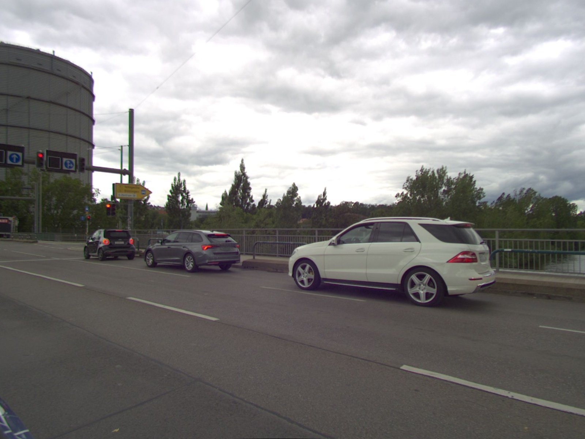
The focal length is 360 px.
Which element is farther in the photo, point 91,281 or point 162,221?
point 162,221

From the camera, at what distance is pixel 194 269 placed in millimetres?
12462

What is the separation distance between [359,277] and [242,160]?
29568 mm

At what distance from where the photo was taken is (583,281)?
932 cm

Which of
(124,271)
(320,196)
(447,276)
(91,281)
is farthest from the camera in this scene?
(320,196)

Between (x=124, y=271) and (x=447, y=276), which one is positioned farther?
(x=124, y=271)

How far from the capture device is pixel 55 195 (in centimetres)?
7712

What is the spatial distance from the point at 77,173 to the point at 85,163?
844mm

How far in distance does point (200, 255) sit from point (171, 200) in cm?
2619

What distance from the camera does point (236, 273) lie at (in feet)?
41.7

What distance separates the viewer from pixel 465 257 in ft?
22.4

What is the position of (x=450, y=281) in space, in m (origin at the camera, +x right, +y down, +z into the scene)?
(2.93, 1.11, 6.86)

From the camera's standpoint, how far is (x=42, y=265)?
50.6 ft

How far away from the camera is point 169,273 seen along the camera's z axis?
41.3 feet

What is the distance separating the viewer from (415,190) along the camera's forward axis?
2916 inches

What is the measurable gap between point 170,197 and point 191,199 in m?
2.11

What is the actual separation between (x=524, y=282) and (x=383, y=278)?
3.43m

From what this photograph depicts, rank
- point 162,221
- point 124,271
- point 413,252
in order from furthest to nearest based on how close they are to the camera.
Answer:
point 162,221 > point 124,271 > point 413,252

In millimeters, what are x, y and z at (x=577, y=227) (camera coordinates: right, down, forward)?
(7762, 212, 10180)

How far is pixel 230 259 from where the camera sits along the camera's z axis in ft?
41.8

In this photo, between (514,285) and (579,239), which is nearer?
(514,285)

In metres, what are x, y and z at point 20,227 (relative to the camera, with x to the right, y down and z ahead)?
(-57.18, 1.64, 74.86)

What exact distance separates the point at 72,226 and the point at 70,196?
6.37 meters
